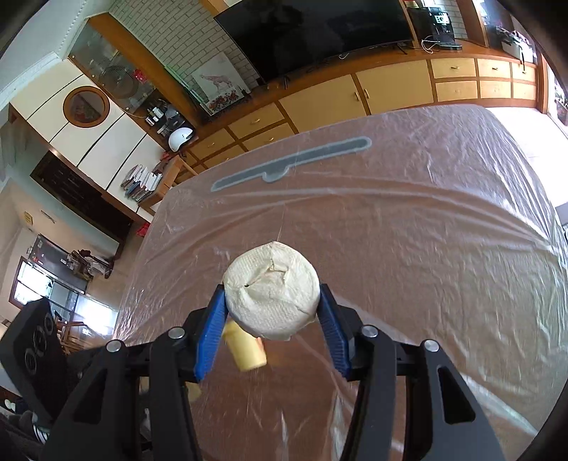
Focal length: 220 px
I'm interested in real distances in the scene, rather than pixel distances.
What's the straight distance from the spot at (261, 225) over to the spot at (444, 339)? Estimated: 22.1 centimeters.
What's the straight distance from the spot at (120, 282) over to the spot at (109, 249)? Estimated: 73.5 centimeters.
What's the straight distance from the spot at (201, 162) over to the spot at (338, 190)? Estimated: 196.2 centimeters.
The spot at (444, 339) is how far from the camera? I'd say 10.7 centimeters.
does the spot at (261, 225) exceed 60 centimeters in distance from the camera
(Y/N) N
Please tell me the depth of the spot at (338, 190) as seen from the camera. Maybe 22.3 centimeters.
